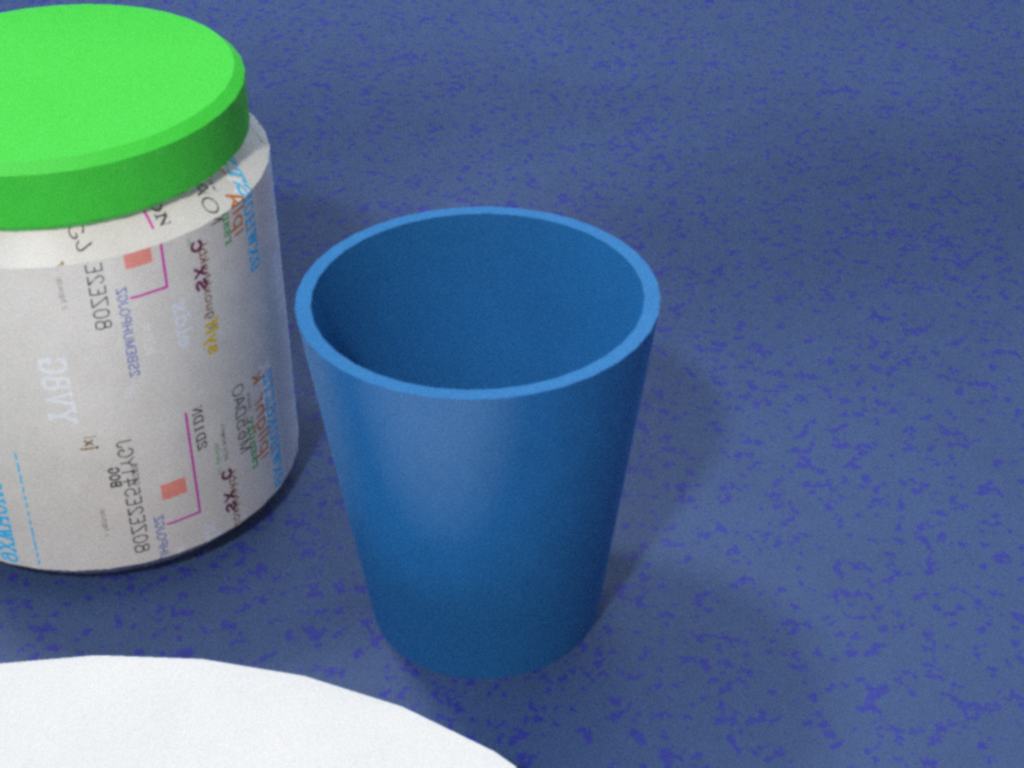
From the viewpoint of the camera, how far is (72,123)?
33.9 centimetres

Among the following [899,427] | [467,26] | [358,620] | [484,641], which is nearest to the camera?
[484,641]

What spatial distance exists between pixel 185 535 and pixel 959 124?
306mm

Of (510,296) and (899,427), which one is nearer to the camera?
(510,296)

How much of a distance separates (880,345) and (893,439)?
4.2cm

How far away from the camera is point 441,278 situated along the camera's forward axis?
0.363m

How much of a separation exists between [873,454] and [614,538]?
71mm

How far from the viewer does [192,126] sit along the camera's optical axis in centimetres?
34.0

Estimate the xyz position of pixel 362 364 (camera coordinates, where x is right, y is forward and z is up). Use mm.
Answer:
(-31, 358, 4)

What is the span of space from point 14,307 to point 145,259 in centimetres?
2.7

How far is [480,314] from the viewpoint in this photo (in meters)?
0.368

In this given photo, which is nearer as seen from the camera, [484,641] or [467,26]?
[484,641]

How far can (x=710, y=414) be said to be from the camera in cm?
43.1

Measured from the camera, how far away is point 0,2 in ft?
2.152

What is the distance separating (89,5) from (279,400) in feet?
0.321

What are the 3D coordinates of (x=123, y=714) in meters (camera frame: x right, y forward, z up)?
(-0.073, 0.327, -0.062)

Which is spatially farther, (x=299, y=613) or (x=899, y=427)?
(x=899, y=427)

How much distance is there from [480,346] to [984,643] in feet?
0.402

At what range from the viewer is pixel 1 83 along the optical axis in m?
0.355

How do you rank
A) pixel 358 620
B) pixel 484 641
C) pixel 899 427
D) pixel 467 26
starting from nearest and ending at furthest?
pixel 484 641, pixel 358 620, pixel 899 427, pixel 467 26

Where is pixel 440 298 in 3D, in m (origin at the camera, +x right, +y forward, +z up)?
(-0.015, 0.365, 0.018)

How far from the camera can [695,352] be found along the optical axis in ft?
1.489

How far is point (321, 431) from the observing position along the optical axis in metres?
0.427
